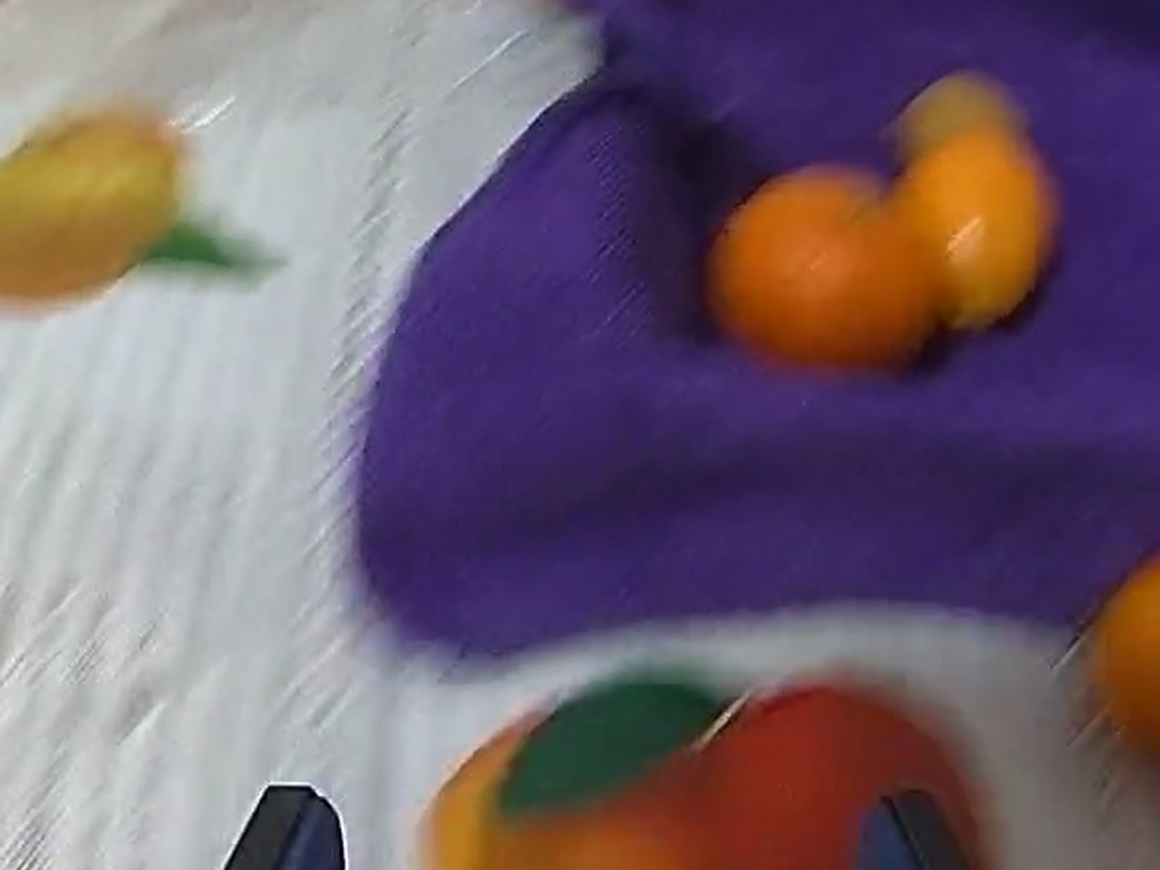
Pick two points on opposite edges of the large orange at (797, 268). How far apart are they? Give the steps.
Actual size ~ 4.2 cm
Edge pixels: (707, 268), (939, 268)
Size in the image = 939 - 707 = 232 px
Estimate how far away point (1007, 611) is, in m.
0.194
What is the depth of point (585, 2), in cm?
23.3
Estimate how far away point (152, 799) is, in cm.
16.1
